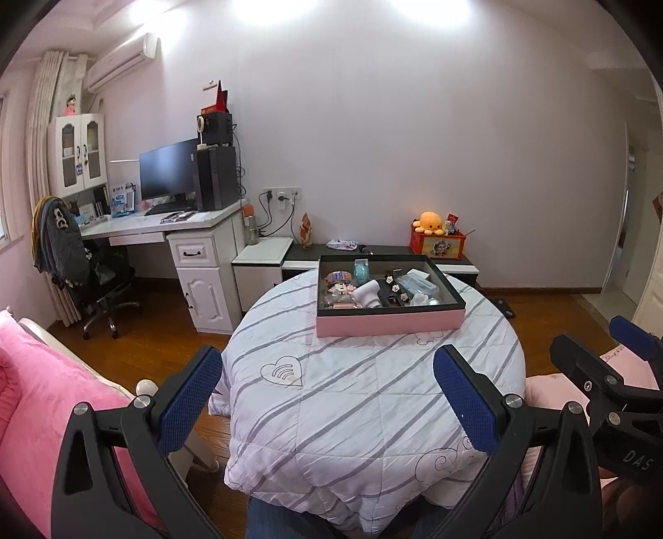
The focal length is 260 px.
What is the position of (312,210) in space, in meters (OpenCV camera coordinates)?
(-0.087, -0.416, 1.678)

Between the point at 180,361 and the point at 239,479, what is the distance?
4.087 feet

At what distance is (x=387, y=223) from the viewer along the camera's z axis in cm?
168.1

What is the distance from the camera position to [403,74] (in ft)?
4.006

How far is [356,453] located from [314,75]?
179.1 cm

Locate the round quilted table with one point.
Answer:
(364, 398)

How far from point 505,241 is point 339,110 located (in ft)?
5.148

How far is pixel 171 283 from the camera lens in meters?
2.017

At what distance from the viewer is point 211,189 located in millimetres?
1308

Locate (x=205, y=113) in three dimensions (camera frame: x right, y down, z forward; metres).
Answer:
(-0.699, -0.927, 1.157)

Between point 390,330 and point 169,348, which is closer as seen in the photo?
point 390,330

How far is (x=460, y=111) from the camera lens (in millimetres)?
1285

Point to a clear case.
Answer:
[416, 284]

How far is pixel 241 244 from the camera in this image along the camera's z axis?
1.587 m

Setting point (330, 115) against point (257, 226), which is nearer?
point (330, 115)

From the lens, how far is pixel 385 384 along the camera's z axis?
349mm

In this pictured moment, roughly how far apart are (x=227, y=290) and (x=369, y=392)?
4.080 ft

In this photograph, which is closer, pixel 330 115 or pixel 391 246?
pixel 330 115

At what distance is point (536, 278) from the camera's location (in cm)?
176.3
